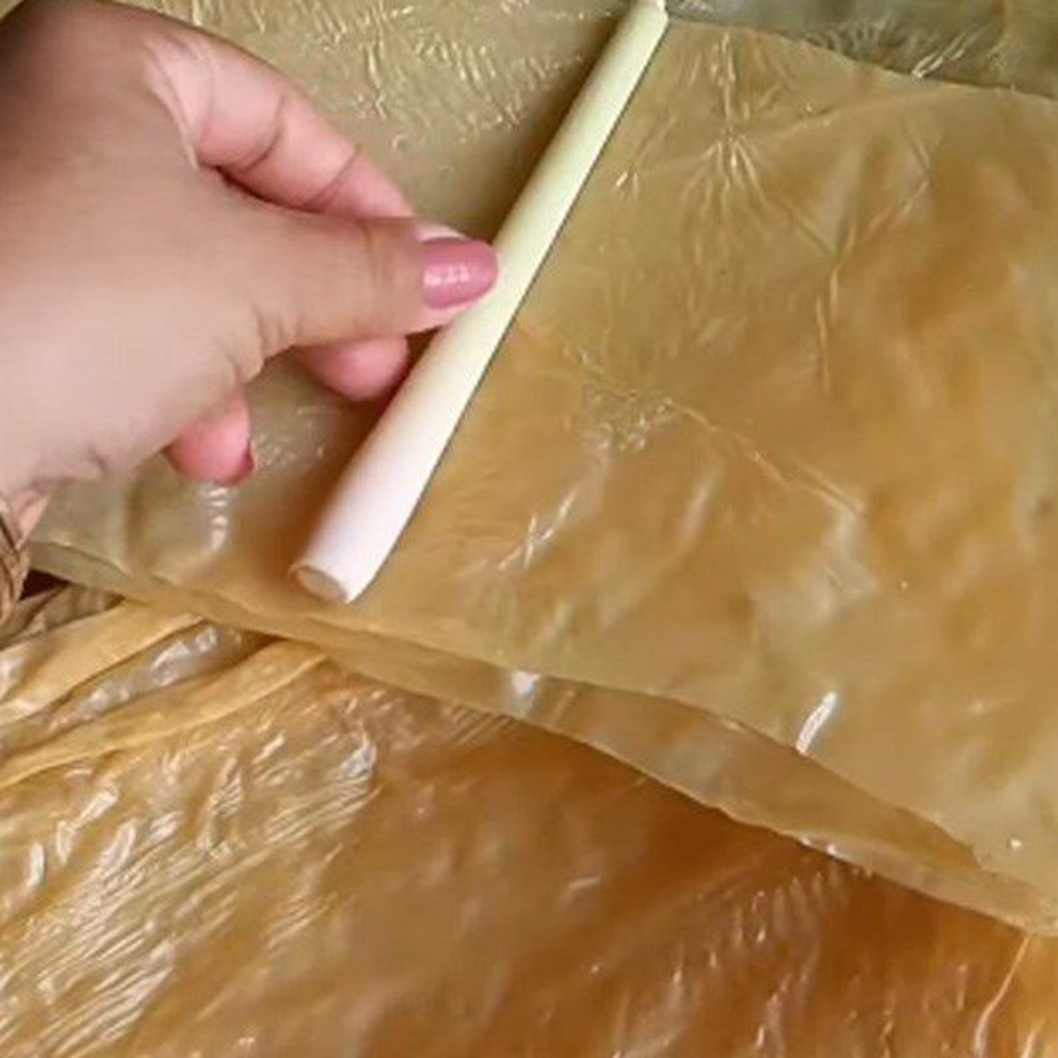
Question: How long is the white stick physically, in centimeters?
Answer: Approximately 13.5 cm.

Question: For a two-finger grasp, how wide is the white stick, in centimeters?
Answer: Approximately 1.1 cm.

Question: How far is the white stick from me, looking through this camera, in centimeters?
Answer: Approximately 61.2 cm.

